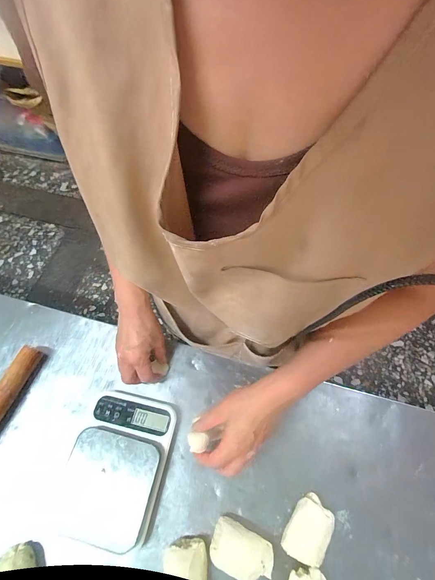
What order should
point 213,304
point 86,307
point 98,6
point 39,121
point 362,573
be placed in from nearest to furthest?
point 98,6
point 213,304
point 362,573
point 86,307
point 39,121

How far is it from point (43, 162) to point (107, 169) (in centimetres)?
217.9

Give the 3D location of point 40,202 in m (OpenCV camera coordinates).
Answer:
(-1.074, -0.529, 1.757)

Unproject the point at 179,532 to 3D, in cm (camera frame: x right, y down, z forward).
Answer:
(-5.1, 32.4, 39.1)

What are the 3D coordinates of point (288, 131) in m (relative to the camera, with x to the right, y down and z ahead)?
(0.038, -0.086, 0.157)

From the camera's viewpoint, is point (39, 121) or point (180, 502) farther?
point (39, 121)

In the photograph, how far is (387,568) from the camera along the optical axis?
379 millimetres

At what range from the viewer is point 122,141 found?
0.177 metres

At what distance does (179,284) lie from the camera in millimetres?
253

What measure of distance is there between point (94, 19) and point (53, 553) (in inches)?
21.78

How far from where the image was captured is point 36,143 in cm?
173.2

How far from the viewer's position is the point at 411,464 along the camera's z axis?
0.435 meters

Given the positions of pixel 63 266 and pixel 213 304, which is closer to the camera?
pixel 213 304

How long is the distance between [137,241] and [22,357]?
1.261ft

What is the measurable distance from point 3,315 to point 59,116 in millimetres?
482

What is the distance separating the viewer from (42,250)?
62.80 inches

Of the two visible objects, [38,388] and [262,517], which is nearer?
[262,517]

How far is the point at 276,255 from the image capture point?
0.198 metres

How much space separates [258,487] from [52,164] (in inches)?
85.45

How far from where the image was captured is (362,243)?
0.177m

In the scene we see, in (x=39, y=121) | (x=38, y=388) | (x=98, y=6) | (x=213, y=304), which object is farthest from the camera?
(x=39, y=121)

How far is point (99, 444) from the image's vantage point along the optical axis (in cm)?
40.5

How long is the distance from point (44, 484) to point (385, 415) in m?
0.524
